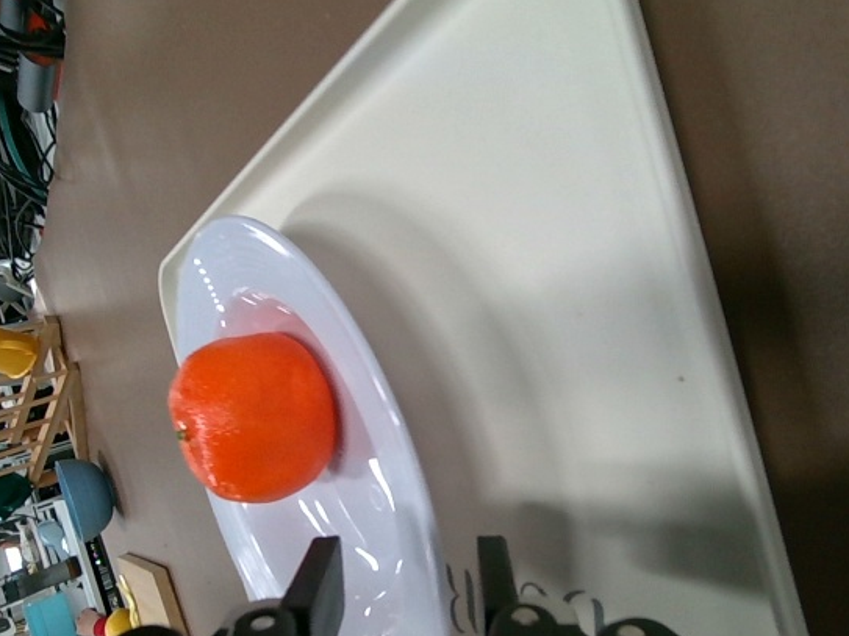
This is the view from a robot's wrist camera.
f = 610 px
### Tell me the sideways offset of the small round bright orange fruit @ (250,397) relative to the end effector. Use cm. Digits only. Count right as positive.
-6.2

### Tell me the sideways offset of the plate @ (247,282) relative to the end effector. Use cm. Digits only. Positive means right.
-6.9

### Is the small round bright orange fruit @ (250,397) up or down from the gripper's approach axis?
up

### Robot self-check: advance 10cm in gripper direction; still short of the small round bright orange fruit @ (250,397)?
No

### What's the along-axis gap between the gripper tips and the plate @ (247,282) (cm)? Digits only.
9.0

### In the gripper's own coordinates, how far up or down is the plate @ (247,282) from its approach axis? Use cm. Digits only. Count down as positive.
-7.6

